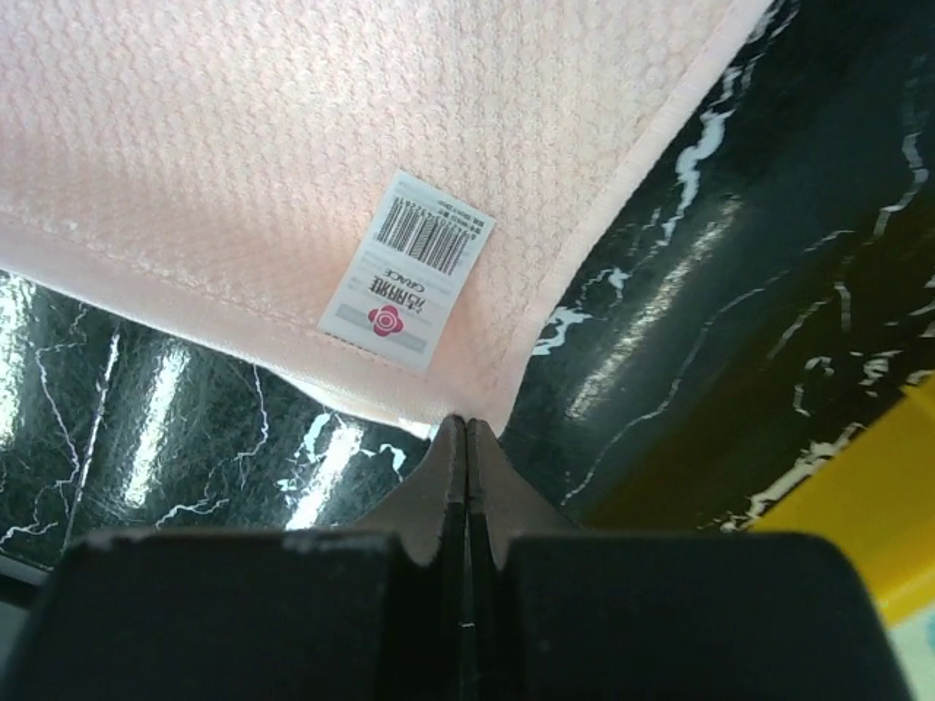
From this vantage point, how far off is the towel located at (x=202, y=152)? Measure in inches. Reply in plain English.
The estimated depth of the towel located at (x=202, y=152) from the camera is 6.1 inches.
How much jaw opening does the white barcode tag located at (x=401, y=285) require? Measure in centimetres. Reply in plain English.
The white barcode tag located at (x=401, y=285) has a width of 3.1 centimetres.
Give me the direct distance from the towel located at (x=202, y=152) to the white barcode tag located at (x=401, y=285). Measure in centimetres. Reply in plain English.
distance from the towel located at (x=202, y=152) to the white barcode tag located at (x=401, y=285) is roughly 6.5 centimetres
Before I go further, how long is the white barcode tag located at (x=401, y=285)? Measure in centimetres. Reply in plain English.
The true length of the white barcode tag located at (x=401, y=285), not its pixel size, is 4.9 centimetres.
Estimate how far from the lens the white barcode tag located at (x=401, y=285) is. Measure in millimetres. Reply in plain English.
From the lens, the white barcode tag located at (x=401, y=285) is about 165 millimetres away.
